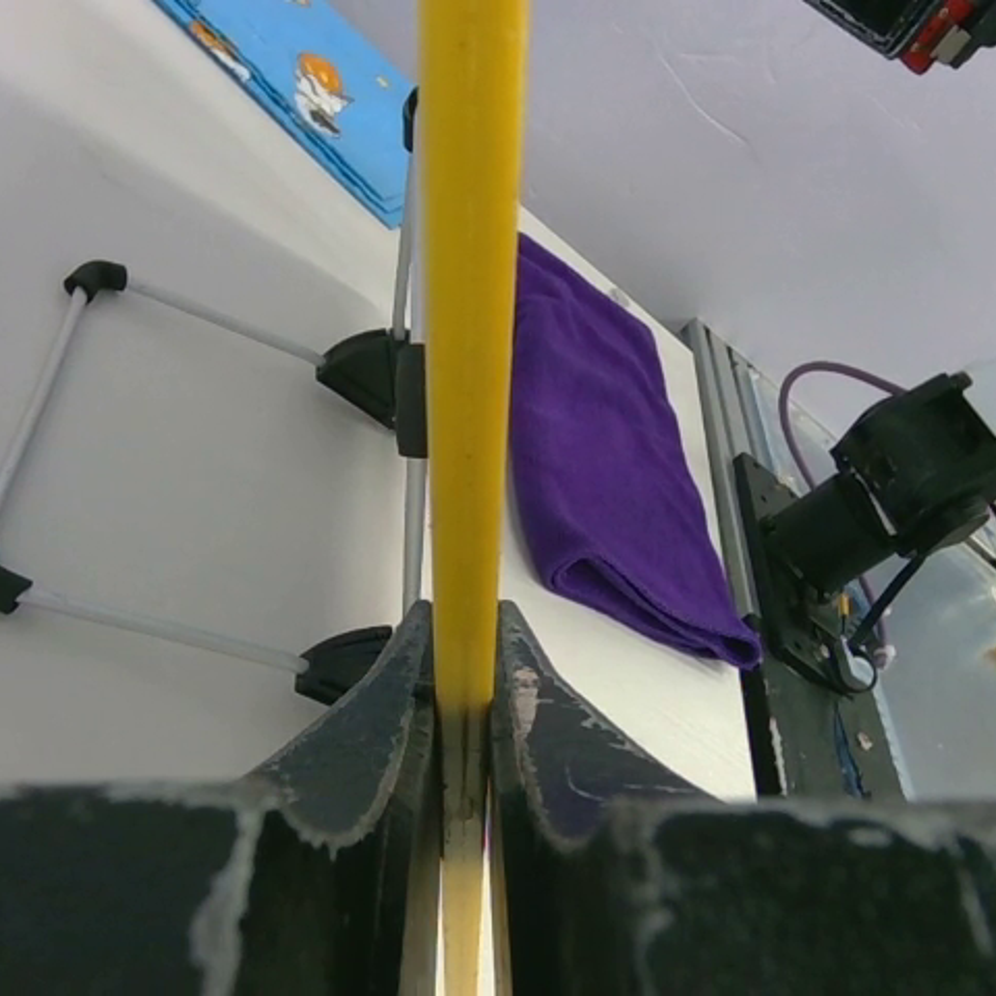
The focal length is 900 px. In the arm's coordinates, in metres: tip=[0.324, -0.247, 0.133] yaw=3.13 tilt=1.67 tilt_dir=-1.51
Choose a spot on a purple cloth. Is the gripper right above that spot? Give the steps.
Purple cloth: pixel (613, 513)
Where the gripper would land: (167, 887)
Gap right in the picture ≈ 0.174 m
Gap up in the picture ≈ 0.228 m
Picture right, in the arm's axes = (cos(yaw), sin(yaw)) = (cos(3.13), sin(3.13)) = (-1.000, 0.012)
Picture up, in the arm's axes = (-sin(yaw), cos(yaw)) = (-0.012, -1.000)
Move = gap right * picture right + gap up * picture up = 0.174 * (-1.000, 0.012) + 0.228 * (-0.012, -1.000) = (-0.177, -0.226) m
Goal = tip + move = (0.324, -0.247) + (-0.177, -0.226) = (0.147, -0.473) m
Distance to move = sqrt((-0.177)^2 + (-0.226)^2) = 0.287 m
Lined up (within 0.02 m)? 0.287 >= 0.02, so no
